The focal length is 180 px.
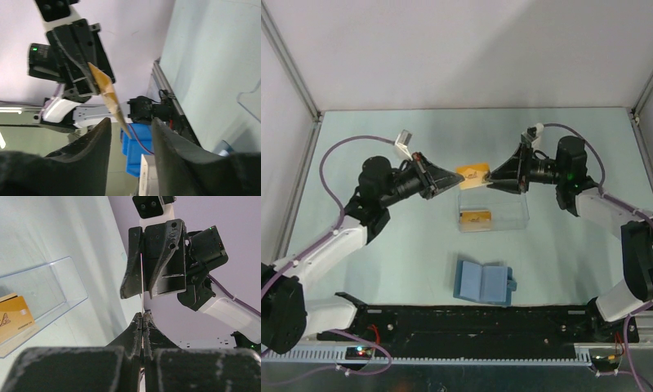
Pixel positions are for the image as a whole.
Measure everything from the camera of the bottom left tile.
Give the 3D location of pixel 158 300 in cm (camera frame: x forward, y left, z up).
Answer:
(84.7, -13.5, -2.9)

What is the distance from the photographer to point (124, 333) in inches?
3.91

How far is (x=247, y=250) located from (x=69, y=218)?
0.624m

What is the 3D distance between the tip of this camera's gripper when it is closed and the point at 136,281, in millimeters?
93

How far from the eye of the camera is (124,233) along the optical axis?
0.788 meters

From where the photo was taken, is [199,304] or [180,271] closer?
[180,271]

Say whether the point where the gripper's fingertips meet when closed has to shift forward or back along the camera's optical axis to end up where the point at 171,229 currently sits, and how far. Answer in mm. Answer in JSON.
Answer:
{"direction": "forward", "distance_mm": 84}

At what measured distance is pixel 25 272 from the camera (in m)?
0.342

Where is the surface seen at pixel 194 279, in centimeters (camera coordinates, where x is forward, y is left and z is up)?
(33.4, -12.6, 2.9)

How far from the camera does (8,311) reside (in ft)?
0.940

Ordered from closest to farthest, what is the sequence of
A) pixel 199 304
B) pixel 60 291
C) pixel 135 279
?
pixel 135 279
pixel 199 304
pixel 60 291

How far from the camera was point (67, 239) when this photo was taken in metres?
0.458

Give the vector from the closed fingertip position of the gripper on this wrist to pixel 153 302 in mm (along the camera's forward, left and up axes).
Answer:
(711, -104, -24)

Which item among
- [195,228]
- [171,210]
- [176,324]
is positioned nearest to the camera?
[171,210]

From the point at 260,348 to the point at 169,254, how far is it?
341mm

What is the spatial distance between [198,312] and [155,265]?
0.619 meters

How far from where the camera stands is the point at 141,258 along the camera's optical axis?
0.251 m

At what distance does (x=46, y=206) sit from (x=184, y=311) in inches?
26.14

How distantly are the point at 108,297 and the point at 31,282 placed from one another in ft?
0.836

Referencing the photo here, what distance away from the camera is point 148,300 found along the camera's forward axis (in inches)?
34.12

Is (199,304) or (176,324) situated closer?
(199,304)

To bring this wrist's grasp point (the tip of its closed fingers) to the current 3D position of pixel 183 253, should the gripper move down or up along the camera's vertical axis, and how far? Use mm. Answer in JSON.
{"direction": "up", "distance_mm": 76}

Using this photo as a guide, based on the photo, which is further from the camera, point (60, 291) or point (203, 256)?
point (60, 291)

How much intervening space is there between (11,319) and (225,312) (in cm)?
40.1

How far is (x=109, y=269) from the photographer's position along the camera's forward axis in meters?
0.609

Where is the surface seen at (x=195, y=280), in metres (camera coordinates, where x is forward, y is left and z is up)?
(0.335, -0.128, 0.025)

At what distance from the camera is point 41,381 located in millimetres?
32
